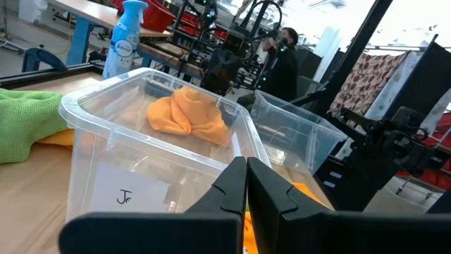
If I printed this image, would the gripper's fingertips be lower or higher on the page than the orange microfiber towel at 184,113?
lower
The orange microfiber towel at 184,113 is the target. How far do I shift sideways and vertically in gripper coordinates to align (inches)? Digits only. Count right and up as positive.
[-3.3, -2.0]
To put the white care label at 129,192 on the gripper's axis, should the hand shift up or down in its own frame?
down
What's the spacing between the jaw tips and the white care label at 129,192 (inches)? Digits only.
5.7
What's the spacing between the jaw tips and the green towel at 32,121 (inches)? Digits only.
12.2
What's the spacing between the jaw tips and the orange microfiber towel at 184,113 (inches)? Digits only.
11.4
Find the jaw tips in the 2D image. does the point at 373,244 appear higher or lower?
lower
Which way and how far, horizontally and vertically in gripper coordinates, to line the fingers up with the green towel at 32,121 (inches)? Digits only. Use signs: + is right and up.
[-10.1, -1.3]
